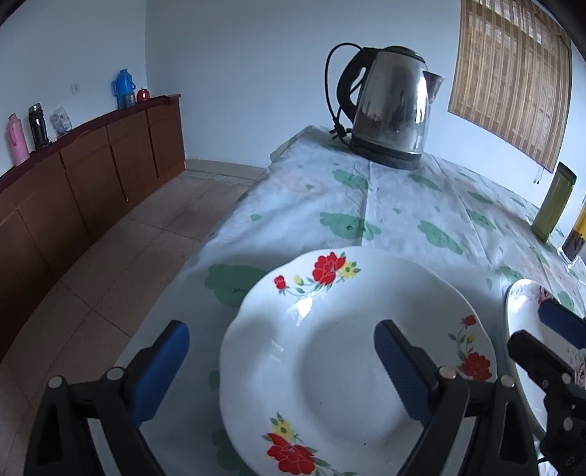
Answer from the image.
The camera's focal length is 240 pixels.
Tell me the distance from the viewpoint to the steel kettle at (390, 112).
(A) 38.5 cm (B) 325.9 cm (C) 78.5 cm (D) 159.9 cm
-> A
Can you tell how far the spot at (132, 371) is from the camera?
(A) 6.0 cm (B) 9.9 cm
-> A
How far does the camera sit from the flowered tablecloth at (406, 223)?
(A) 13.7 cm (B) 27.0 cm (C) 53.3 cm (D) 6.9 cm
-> B
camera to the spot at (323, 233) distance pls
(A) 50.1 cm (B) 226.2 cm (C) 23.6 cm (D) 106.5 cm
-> C
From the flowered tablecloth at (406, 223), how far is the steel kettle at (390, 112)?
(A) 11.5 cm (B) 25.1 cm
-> B
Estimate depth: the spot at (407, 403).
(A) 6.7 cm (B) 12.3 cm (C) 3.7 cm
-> A
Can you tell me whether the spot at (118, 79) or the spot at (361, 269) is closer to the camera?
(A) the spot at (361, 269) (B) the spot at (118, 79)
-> A
